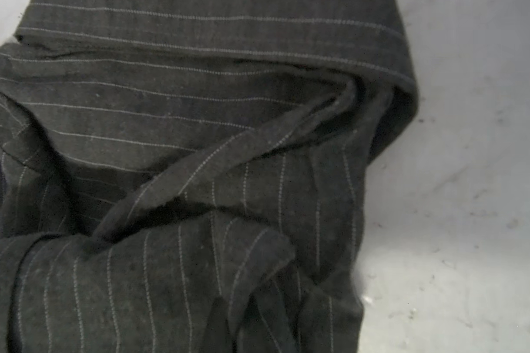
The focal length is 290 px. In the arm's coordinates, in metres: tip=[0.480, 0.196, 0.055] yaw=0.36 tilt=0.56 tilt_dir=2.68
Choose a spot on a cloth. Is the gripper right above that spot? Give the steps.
Cloth: pixel (197, 94)
Spot straight below the gripper: (259, 264)
Gap right in the picture: about -0.021 m
Gap up in the picture: about 0.067 m
Picture right, in the arm's axes = (cos(yaw), sin(yaw)) = (cos(0.36), sin(0.36)) = (0.936, 0.352)
Picture up, in the arm's axes = (-sin(yaw), cos(yaw)) = (-0.352, 0.936)
Move = gap right * picture right + gap up * picture up = -0.021 * (0.936, 0.352) + 0.067 * (-0.352, 0.936) = (-0.043, 0.055) m
Target = tip + move = (0.480, 0.196) + (-0.043, 0.055) = (0.437, 0.251) m
Distance to move = sqrt((-0.043)^2 + 0.055^2) = 0.070 m
Lined up (within 0.02 m)? 0.070 >= 0.02, so no
